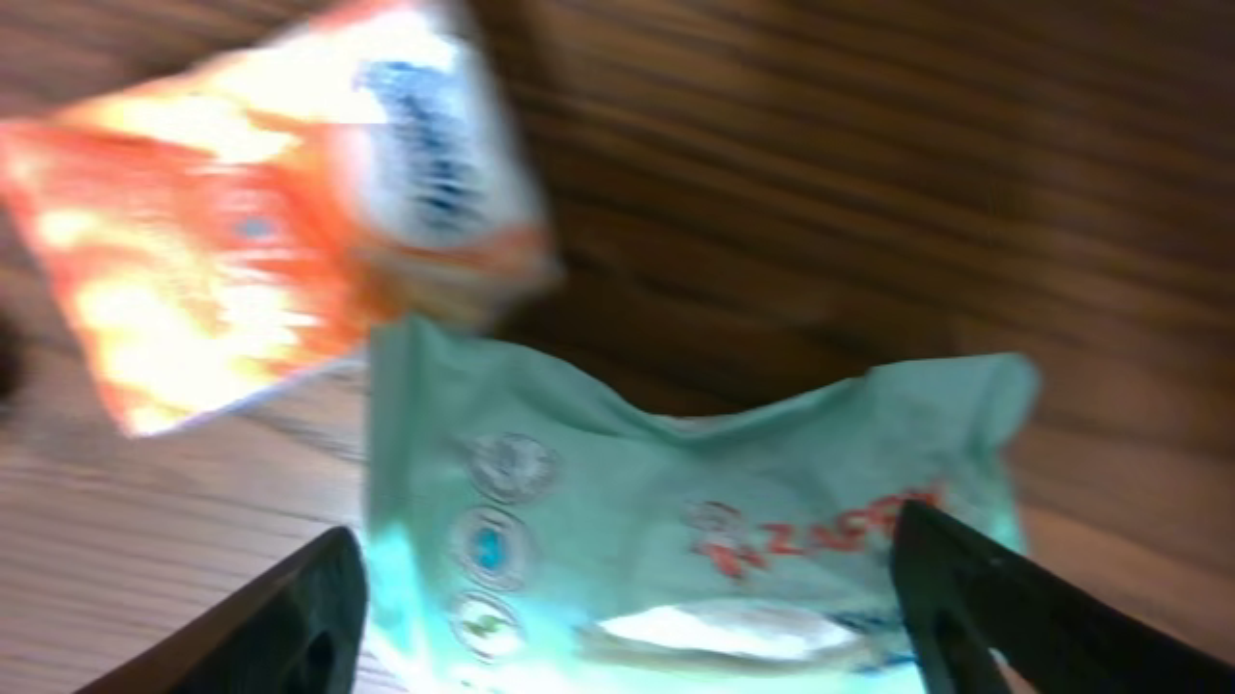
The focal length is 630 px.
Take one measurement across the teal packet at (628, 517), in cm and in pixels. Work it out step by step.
Real size ≈ 13.1 cm
Endpoints: (369, 502), (1022, 542)
Size in pixels = √((1022 − 369)² + (542 − 502)²) = 654 px
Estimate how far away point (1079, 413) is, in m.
0.129
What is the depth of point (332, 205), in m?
0.092
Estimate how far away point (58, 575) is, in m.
0.131
